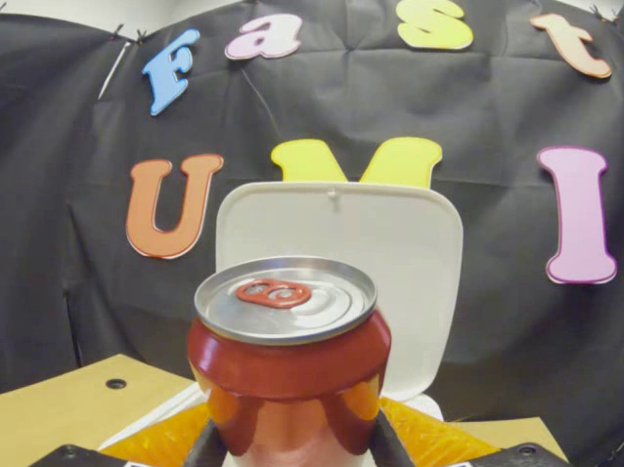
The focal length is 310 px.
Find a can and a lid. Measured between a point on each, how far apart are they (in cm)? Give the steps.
Can: at (290, 338), depth: about 7.6 cm
Lid: at (278, 299), depth: about 9.2 cm
Gap across the image: about 1.0 cm
Depth gap = 9.2 - 7.6 = 1.6 cm
Straight-line distance = sqrt(gap across the image^2 + depth gap^2) = sqrt(1.0^2 + 1.6^2) = 1.9 cm
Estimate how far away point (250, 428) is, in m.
0.086
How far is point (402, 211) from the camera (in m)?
0.224
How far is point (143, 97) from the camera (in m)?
0.819
